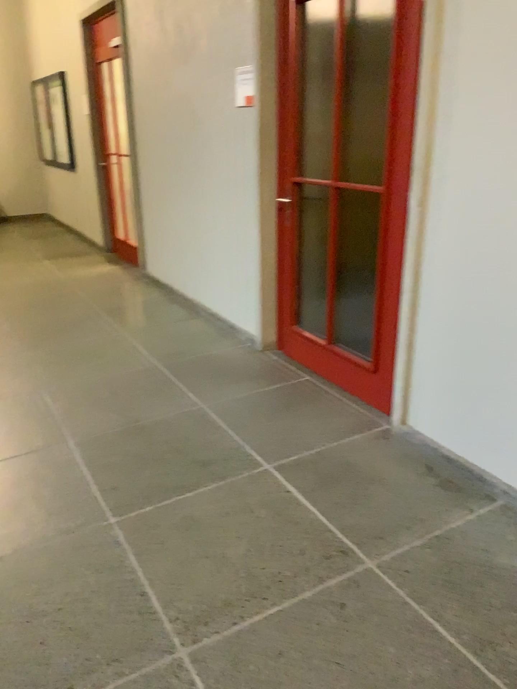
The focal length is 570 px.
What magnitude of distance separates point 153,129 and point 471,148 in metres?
3.43

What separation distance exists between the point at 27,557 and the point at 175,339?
2.16 meters

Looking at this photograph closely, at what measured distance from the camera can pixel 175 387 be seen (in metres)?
3.27

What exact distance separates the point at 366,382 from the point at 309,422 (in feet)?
1.27

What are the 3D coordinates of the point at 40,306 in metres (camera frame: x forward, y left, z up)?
(4.76, 1.80, 0.25)

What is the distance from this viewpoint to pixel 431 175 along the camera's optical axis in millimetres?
2293

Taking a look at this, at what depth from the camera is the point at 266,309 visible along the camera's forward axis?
3.66 m

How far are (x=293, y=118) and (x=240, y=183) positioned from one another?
0.64 meters

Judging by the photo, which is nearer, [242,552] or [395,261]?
[242,552]

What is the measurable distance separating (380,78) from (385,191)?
172 centimetres

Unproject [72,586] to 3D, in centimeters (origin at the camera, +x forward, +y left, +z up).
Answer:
(186, 60, -81)

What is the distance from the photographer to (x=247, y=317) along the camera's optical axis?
3.93 metres

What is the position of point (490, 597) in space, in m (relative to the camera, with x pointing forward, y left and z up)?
(1.79, -0.73, -0.81)

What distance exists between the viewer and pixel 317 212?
3.32m

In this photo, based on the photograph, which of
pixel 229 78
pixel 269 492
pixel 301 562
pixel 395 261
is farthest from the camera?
pixel 229 78

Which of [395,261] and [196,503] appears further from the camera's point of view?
[395,261]

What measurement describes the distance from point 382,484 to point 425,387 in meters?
0.49

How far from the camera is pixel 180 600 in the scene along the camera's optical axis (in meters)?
1.80

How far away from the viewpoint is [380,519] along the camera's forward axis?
2152 millimetres

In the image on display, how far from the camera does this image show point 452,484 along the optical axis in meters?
2.36

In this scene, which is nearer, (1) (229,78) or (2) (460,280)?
(2) (460,280)

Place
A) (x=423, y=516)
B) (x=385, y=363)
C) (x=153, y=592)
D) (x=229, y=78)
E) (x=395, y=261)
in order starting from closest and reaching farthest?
(x=153, y=592), (x=423, y=516), (x=395, y=261), (x=385, y=363), (x=229, y=78)

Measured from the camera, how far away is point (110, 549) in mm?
2016
